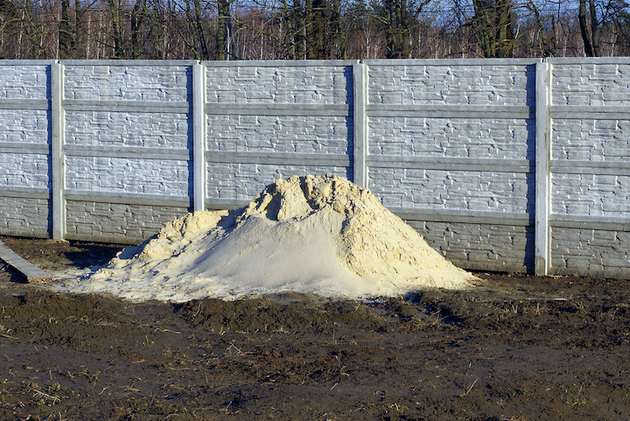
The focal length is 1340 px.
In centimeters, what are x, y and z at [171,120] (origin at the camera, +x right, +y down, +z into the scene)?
(-216, -136, 2025)

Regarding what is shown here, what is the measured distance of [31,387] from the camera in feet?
29.8

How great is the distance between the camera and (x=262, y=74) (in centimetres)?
1934

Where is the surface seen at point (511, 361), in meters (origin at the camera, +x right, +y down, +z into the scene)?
(1.53, 1.17, 10.45)

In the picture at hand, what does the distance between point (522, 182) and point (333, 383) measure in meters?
8.75

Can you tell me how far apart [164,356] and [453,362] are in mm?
2288

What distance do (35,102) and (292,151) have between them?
16.2ft

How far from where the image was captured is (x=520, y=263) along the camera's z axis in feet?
58.6

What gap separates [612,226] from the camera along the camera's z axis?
1702cm

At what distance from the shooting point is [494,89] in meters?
17.5

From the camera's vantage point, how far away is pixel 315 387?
9.23 meters

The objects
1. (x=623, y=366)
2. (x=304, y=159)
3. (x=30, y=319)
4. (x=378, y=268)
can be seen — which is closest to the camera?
(x=623, y=366)

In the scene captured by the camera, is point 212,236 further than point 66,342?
Yes

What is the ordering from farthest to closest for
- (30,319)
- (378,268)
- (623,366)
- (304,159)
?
(304,159), (378,268), (30,319), (623,366)

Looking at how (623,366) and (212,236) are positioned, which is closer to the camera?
(623,366)

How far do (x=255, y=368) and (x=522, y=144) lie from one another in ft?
27.2

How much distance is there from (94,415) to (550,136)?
10240 mm

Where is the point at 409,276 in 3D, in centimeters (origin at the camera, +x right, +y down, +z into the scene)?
(109, 76, 1553)

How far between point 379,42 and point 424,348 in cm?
5526

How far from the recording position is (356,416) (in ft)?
27.0

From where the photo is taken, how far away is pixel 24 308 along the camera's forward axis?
1299cm

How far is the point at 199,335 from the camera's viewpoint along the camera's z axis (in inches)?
469

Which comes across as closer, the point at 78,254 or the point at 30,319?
the point at 30,319
